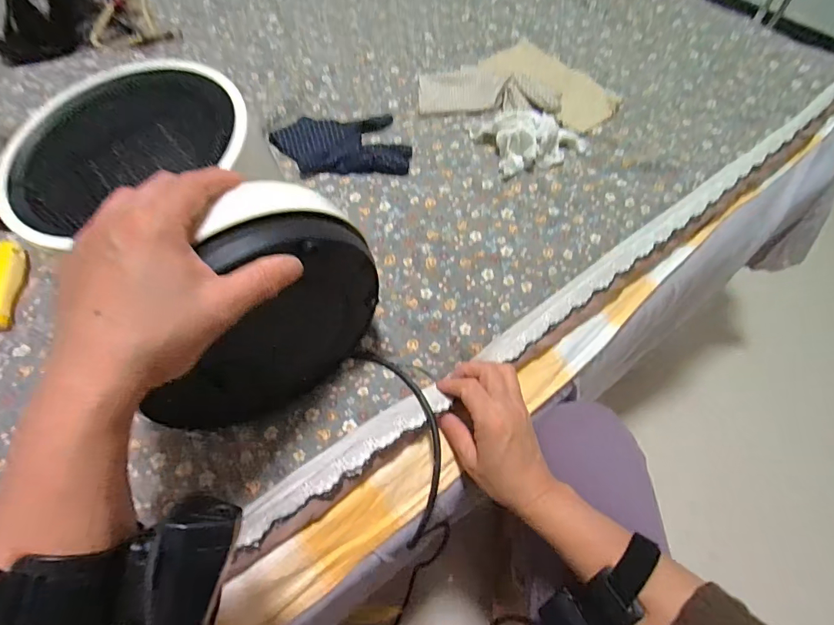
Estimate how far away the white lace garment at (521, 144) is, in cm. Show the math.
Edge pixels: (469, 130), (587, 149)
Real span ≈ 13.8 cm
Span in the image = √((587 - 469)² + (149 - 130)²) = 120 px
Focal length ≈ 430 px
Depth = focal length · real span / span in the image = 430 · 13.8 / 120 = 49.5 cm
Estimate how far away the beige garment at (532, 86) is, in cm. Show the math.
Edge pixels: (418, 78), (620, 102)
Real span ≈ 26.8 cm
Span in the image = √((620 - 418)² + (102 - 78)²) = 203 px
Depth = focal length · real span / span in the image = 430 · 26.8 / 203 = 56.8 cm
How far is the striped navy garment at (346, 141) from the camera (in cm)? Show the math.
Edge pixels: (277, 149), (411, 147)
Real span ≈ 15.6 cm
Span in the image = √((411 - 277)² + (149 - 147)²) = 134 px
Depth = focal length · real span / span in the image = 430 · 15.6 / 134 = 50.1 cm
